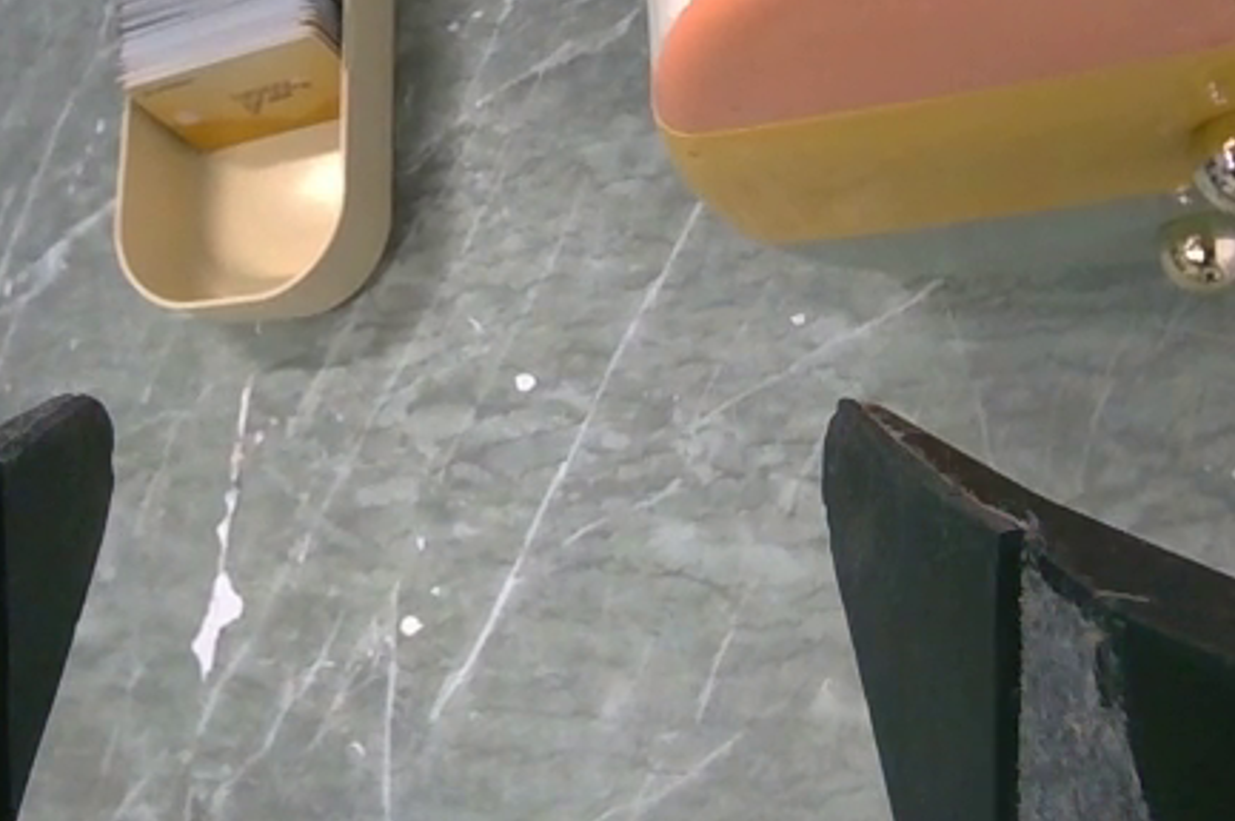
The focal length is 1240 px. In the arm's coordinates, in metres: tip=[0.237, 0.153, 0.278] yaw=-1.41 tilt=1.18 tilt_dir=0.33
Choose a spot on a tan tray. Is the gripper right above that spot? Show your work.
Tan tray: at (258, 220)
Where the gripper would land: (828, 552)
Gap right in the image ≈ -0.214 m
Gap up in the image ≈ 0.135 m
Image right, in the arm's axes = (cos(yaw), sin(yaw)) = (cos(-1.41), sin(-1.41)) = (0.160, -0.987)
Image up, in the arm's axes = (-sin(yaw), cos(yaw)) = (0.987, 0.160)
Move = gap right · image right + gap up · image up = -0.214 · (0.160, -0.987) + 0.135 · (0.987, 0.160) = (0.099, 0.233) m
New position = tip + move = (0.237, 0.153) + (0.099, 0.233) = (0.336, 0.386) m
Distance to move = √(0.099² + 0.233²) = 0.253 m
Lined up (within 0.02 m)? 0.253 ≥ 0.02, so no
